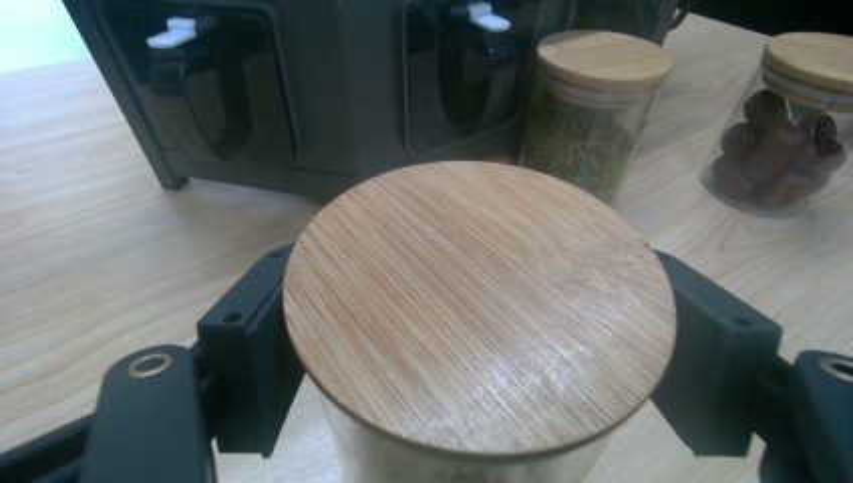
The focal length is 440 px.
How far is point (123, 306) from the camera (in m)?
0.185
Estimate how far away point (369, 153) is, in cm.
20.3
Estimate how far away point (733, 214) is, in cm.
22.8
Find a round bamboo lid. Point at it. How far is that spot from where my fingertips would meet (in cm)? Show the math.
Where the fingertips would meet: at (463, 271), depth ≈ 11.4 cm
Round bamboo lid: at (600, 61), depth ≈ 18.9 cm
Forward = object depth - fingertip depth = 18.9 - 11.4 = 7.5 cm
Right of the fingertips ≈ 6.6 cm
Down from the fingertips ≈ -8.6 cm
Distance = √(forward² + right² + down²) = √(7.5² + 6.6² + (-8.6)²) = 13.2 cm
